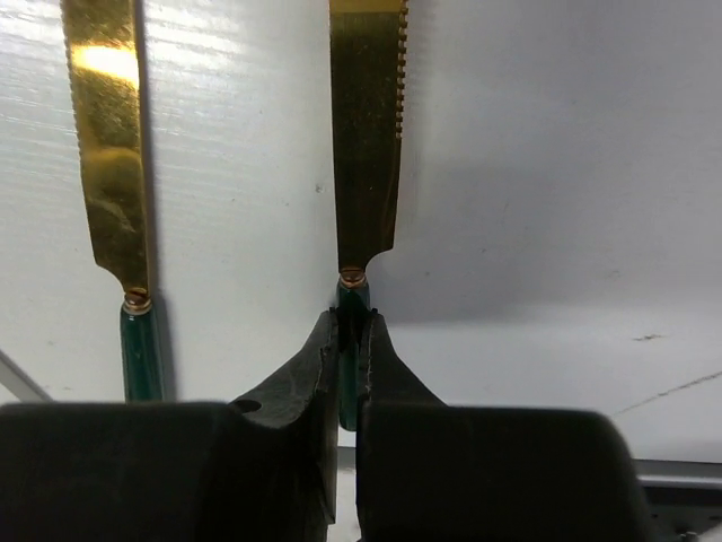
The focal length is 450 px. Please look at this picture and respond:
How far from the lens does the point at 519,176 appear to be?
11.9 cm

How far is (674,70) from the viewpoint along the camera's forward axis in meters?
0.102

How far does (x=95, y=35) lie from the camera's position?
0.092 m

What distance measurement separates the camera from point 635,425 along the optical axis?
20.8cm

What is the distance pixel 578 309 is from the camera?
0.153 m

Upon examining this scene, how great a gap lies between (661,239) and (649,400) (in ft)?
0.312

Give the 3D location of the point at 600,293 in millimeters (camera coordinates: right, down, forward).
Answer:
(78, 8, 148)

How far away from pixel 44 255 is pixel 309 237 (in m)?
0.080

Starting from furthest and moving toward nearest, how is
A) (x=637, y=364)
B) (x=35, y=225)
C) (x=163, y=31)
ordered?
(x=637, y=364), (x=35, y=225), (x=163, y=31)

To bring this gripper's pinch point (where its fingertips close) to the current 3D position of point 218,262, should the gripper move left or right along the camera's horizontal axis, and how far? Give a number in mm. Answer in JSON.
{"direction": "left", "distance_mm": 41}

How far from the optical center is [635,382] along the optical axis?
183 millimetres

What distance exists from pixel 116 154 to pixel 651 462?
0.916 feet

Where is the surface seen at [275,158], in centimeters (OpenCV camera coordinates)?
(-2.4, -2.8, 11.3)

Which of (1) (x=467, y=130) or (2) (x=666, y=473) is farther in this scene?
(2) (x=666, y=473)

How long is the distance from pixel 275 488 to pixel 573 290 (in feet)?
0.408

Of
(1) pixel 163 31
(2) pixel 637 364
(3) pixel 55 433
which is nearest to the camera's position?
(3) pixel 55 433

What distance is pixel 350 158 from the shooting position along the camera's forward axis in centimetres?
11.1

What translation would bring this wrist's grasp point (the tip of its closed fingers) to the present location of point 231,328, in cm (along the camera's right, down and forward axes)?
(-4.3, 0.2, 0.4)

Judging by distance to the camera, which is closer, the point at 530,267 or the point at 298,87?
the point at 298,87

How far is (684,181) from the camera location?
12.1cm

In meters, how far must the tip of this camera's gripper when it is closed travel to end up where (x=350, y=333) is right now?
0.024

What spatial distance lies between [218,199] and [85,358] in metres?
0.091

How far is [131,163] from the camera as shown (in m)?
0.111

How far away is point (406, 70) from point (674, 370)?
16.5cm

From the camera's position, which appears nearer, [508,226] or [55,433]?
[55,433]

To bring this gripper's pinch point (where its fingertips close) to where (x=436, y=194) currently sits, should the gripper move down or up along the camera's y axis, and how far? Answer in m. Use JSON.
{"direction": "up", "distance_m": 0.039}

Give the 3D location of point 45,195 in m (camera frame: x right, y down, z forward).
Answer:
(-0.087, -0.020, 0.118)
